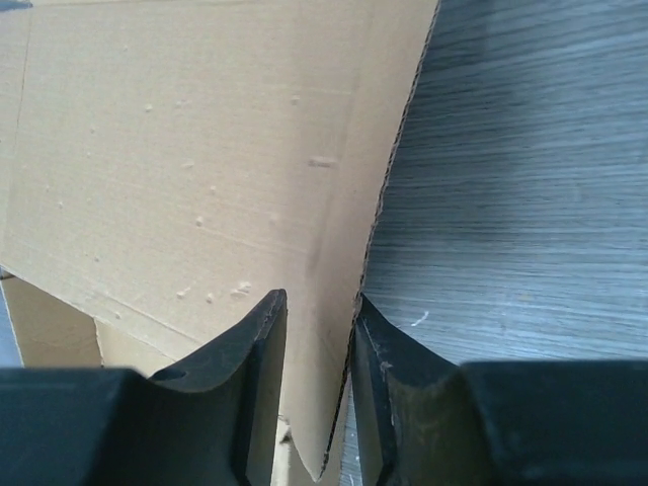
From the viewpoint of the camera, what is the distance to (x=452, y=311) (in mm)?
180

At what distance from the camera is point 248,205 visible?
0.595 ft

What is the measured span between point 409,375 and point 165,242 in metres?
0.17

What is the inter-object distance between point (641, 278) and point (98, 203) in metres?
0.27

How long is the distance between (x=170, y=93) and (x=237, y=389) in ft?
0.60

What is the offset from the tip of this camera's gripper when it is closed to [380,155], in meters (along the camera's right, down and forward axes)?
(0.025, -0.052, 0.000)

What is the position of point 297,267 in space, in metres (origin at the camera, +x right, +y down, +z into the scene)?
(-0.009, 0.008, 0.168)

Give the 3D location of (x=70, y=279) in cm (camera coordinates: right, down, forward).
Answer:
(-15.5, 2.0, 24.6)

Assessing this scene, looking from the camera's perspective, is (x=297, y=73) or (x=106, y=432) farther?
(x=297, y=73)

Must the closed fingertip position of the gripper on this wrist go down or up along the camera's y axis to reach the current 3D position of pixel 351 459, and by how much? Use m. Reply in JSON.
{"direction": "down", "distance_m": 0.111}

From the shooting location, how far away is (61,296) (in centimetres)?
25.1

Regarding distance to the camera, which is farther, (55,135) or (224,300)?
(55,135)

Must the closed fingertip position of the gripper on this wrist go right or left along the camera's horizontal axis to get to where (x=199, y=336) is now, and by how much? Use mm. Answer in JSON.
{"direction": "left", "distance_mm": 57}

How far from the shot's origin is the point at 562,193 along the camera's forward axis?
0.14 m

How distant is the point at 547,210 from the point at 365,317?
0.09 m

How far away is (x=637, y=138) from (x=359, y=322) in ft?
0.36

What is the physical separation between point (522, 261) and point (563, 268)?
1.4cm

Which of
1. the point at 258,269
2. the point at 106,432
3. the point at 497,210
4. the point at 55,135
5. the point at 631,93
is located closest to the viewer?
the point at 106,432

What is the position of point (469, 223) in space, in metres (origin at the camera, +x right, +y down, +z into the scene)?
(0.062, -0.010, 0.163)

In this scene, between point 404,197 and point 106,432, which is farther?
point 404,197

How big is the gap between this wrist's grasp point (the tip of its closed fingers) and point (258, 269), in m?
0.04

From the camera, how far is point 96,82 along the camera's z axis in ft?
0.77

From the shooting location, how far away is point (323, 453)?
155mm

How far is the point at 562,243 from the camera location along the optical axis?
148 millimetres

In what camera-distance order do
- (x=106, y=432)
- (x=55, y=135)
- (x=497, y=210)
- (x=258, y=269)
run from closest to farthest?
(x=106, y=432)
(x=497, y=210)
(x=258, y=269)
(x=55, y=135)

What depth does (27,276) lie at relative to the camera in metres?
0.27

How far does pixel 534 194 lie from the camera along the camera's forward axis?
148mm
